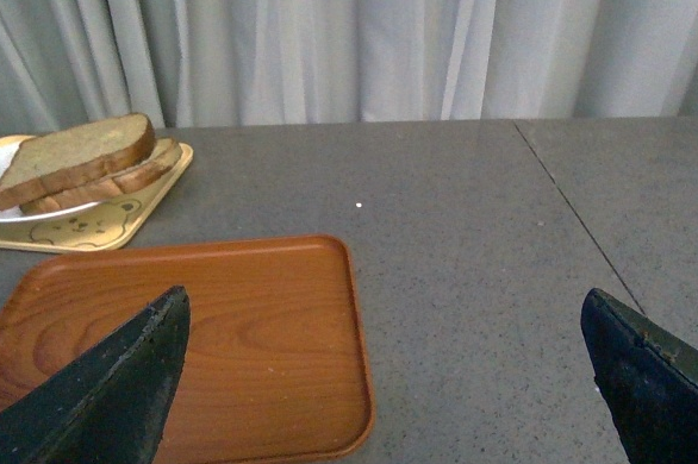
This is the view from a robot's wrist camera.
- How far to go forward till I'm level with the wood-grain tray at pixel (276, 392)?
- 5.8 inches
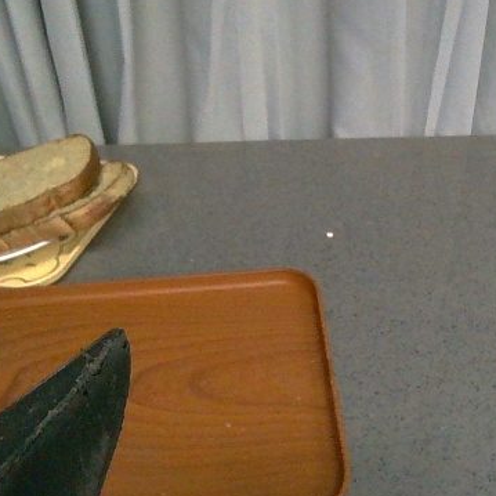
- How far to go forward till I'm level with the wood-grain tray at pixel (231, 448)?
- 6.0 inches
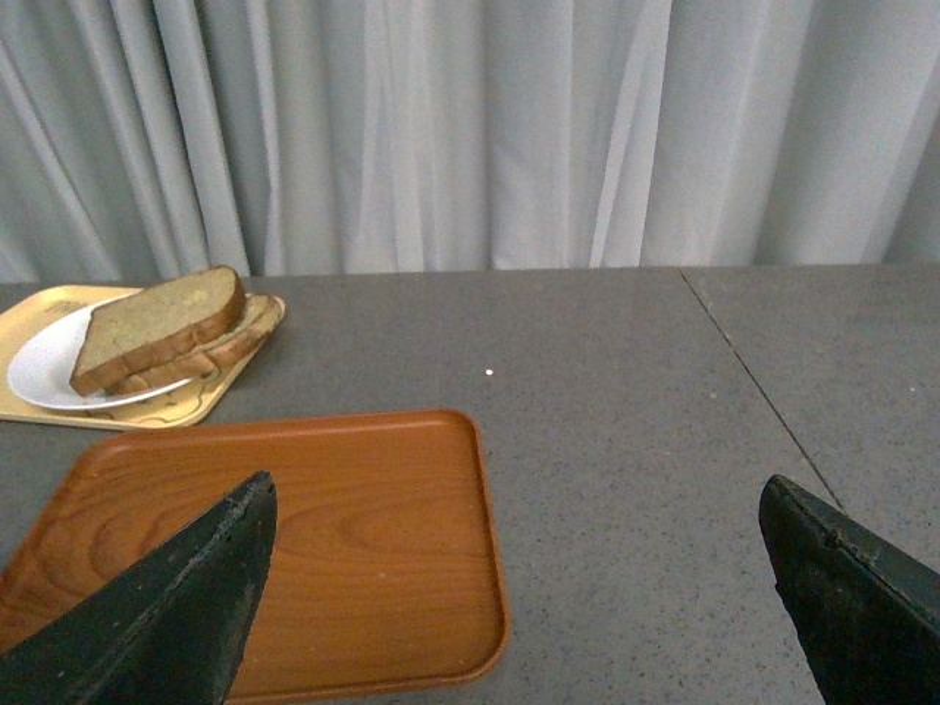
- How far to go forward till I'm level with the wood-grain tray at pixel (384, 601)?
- 5.9 inches
